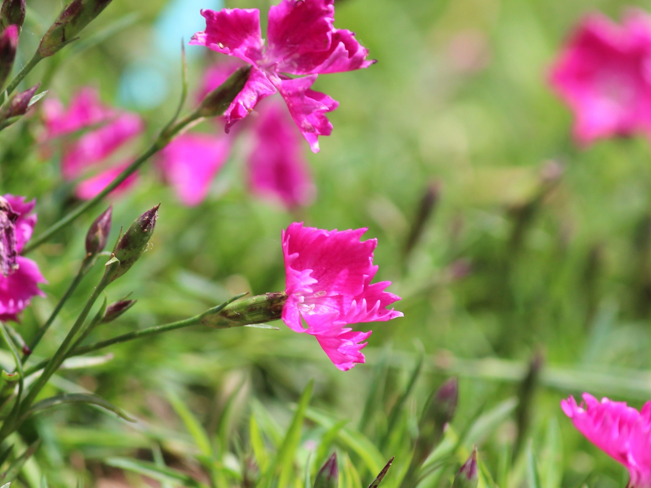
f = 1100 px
The camera sees the pink flower at 285,56 at a depth of 0.190 metres.
As far as I can tell, the flower bud at 92,0 is 0.181 metres from the camera.
Weighing the surface at 272,54 against the surface at 167,359 for camera distance, the nearer is the surface at 272,54.
The green stem at 116,181 has a depth from the camera of 0.197 metres.
The distance between the lens and the surface at 235,85 is 0.183 metres.
